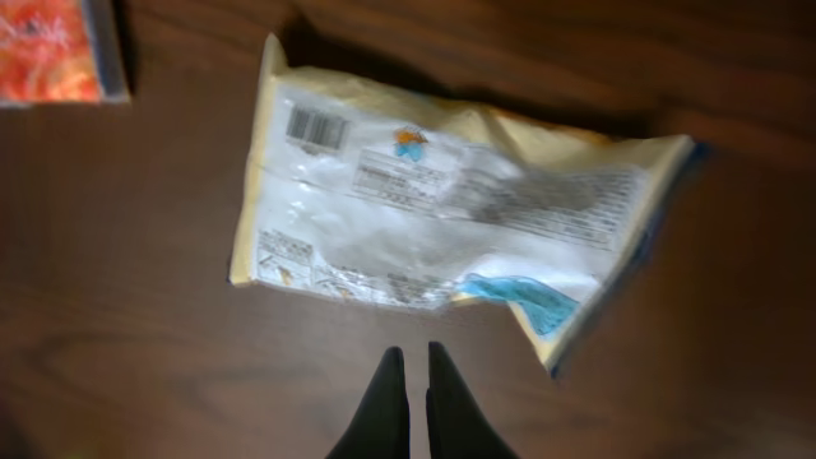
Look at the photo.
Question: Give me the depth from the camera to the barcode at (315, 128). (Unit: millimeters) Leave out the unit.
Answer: 195

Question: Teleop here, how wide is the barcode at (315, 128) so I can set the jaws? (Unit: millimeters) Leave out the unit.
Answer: 15

